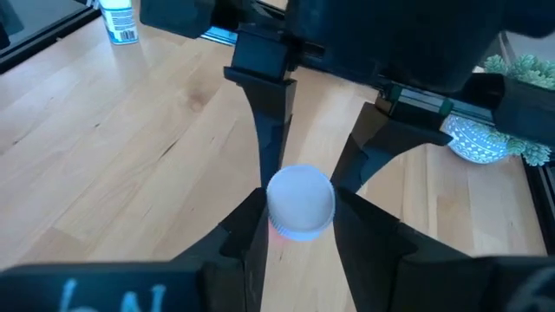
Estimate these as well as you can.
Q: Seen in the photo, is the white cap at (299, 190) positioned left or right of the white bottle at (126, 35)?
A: Right
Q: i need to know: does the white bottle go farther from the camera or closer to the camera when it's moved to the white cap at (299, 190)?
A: Closer
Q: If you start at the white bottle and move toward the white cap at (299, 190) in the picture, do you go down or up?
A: Down
